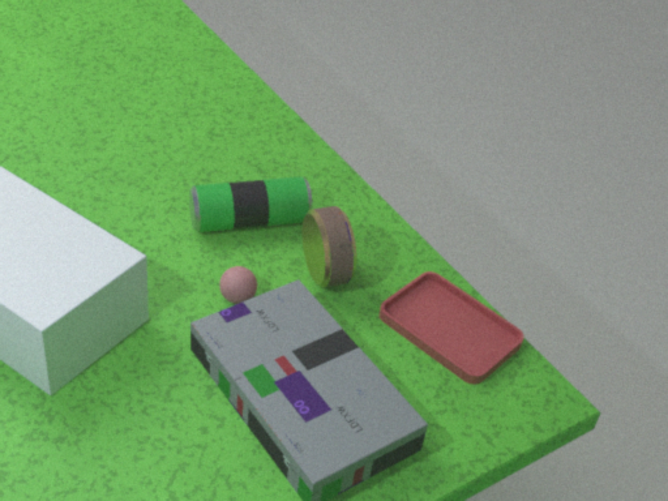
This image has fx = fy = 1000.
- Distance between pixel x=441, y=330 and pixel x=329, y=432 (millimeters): 213
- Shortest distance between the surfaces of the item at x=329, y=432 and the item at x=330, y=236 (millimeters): 27
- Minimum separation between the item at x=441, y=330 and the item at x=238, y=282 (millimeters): 132
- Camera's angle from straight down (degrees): 48
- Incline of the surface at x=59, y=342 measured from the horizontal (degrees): 90
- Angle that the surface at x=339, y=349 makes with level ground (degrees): 0
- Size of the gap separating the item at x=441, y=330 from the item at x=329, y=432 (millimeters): 68
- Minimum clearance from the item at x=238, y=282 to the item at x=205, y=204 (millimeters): 75
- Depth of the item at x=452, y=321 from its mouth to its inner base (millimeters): 10
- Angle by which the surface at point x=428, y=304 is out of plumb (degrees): 90
